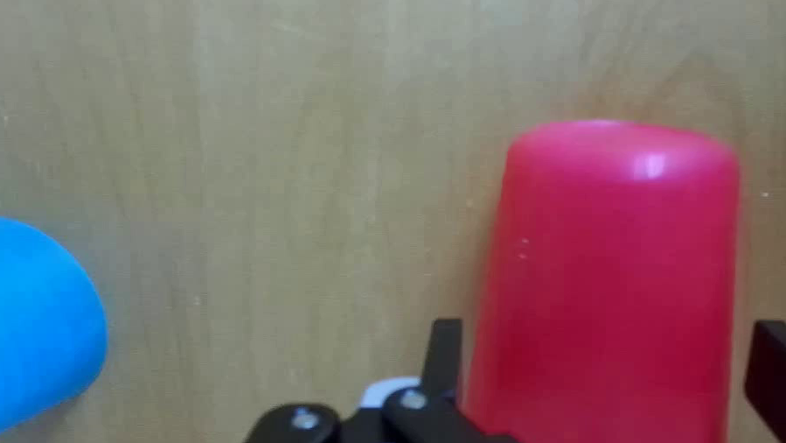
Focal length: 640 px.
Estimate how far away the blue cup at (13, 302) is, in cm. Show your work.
Physical size ≈ 7.1 cm
Opposite edges: (13, 221), (13, 424)
Apparent size = 424 − 221 = 203 px
Distance from the camera = focal length × physical size ÷ apparent size = 640 × 7.1 ÷ 203 = 22.4 cm
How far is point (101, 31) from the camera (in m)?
0.21
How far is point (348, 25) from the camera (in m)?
0.20
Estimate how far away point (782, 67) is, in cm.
18.9
